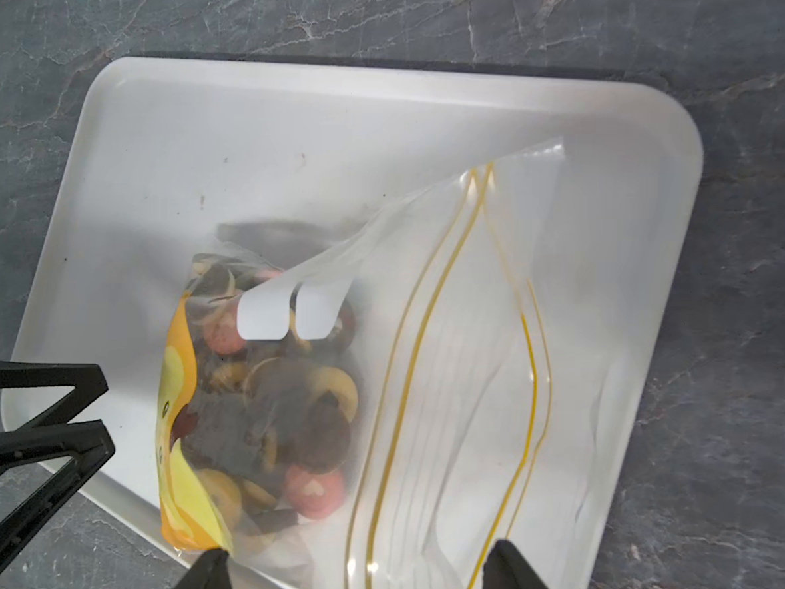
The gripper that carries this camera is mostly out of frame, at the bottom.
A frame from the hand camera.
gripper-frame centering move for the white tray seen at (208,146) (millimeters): left: 96, up: 57
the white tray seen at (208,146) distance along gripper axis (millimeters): 249
